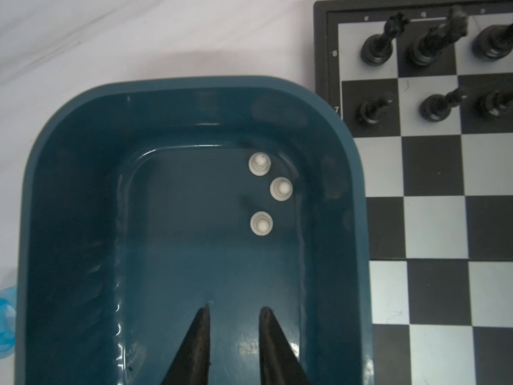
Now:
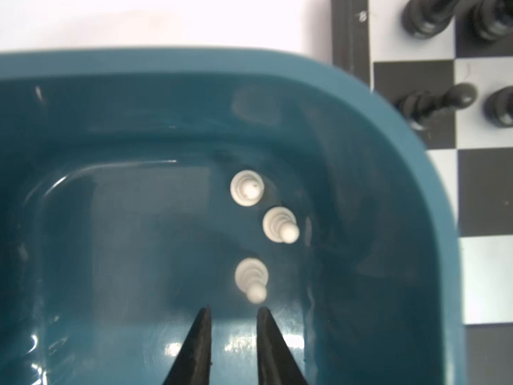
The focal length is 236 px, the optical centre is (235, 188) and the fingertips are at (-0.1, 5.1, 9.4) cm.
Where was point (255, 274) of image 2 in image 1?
[264, 221]
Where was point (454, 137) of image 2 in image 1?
[399, 128]
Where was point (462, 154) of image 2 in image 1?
[405, 140]
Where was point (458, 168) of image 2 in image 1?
[402, 149]
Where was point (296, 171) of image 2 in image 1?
[291, 151]
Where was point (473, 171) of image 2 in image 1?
[413, 151]
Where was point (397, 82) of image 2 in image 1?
[358, 93]
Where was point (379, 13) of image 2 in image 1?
[345, 51]
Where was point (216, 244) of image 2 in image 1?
[238, 201]
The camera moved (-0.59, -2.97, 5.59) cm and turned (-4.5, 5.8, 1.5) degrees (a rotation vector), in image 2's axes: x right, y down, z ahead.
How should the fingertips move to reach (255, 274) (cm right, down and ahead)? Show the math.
In image 1: (264, 221)
Lens distortion: small
Corrected for the turn = (264, 221) rotated by (4.5, -5.8, -1.5) degrees = (240, 202)
Parallax in y = 202 - 274 = -72 px
Pixels from centre = 202 - 188 = 14 px
Depth = (focal length * move down - pixels from centre * move ahead) / parallax = (236 * (-2.97) - 14 * 5.59) / (-72) = (-700.92 - 78.26) / (-72) = -779.18 / (-72) = 10.8 cm
Right of the camera ≈ 1.0 cm
Down from the camera ≈ 3.7 cm
Offset = (right, down, depth) - fingertips = (1.0, 3.7, 10.8) - (-0.1, 5.1, 9.4) = (1.1, -1.4, 1.4) cm
Between the fingers? no
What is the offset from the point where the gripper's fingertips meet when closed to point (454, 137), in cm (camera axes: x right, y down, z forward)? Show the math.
In image 1: (399, 128)
Lens distortion: small
Corrected for the turn = (399, 128) rotated by (4.5, -5.8, -1.5) degrees = (367, 108)
Parallax in x = 367 - 454 = -87 px
Pixels from centre = 367 - 235 = 132 px
Depth = (focal length * move right - pixels from centre * move ahead) / parallax = (236 * (-0.59) - 132 * 5.59) / (-87) = (-139.24 - 737.88) / (-87) = -877.12 / (-87) = 10.1 cm
Right of the camera ≈ 9.4 cm
Down from the camera ≈ -2.0 cm
Offset = (right, down, depth) - fingertips = (9.4, -2.0, 10.1) - (-0.1, 5.1, 9.4) = (9.5, -7.1, 0.7) cm
Between the fingers? no
